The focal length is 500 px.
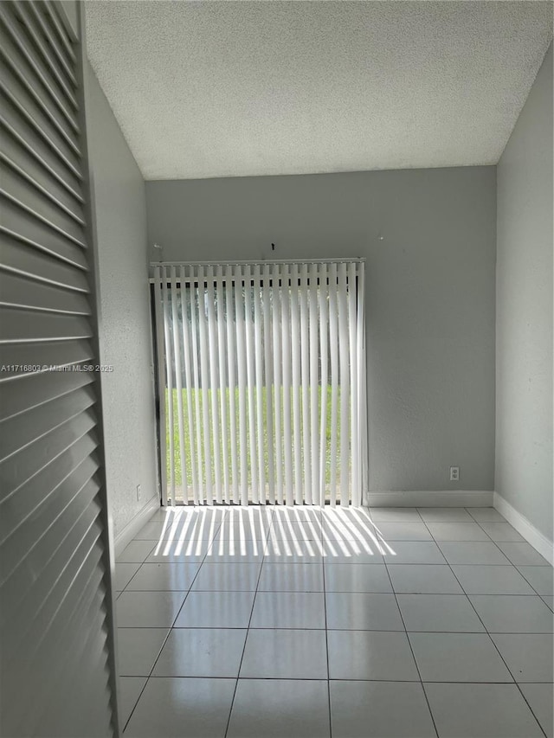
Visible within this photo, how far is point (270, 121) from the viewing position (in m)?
3.48

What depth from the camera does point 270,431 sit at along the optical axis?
159 inches

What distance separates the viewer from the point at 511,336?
3.66 meters

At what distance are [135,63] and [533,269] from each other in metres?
2.78

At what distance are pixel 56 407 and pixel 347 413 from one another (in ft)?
10.7

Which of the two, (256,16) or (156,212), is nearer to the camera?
(256,16)

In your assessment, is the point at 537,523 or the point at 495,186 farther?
the point at 495,186

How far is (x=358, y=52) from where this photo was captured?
2939mm

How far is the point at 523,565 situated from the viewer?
3.00 m

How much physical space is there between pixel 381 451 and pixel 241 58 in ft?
9.68

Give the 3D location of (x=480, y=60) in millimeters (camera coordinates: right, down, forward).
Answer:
(1227, -1860, 3023)

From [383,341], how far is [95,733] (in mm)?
3408

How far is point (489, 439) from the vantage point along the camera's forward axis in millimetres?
4035

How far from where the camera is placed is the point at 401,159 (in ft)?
12.7

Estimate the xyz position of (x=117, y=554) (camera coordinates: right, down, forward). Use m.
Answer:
(-1.04, 1.21, 3.27)

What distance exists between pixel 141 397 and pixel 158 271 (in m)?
1.04

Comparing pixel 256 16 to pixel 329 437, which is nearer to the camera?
pixel 256 16

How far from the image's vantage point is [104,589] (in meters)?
1.13

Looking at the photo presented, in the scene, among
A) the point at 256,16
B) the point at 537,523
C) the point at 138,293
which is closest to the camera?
the point at 256,16

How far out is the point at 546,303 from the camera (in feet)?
10.1

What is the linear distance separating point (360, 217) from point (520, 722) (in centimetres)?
335

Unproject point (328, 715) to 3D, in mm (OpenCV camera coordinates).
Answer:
(186, 1250, 1813)

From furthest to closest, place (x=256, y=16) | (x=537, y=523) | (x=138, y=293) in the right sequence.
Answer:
(x=138, y=293) → (x=537, y=523) → (x=256, y=16)
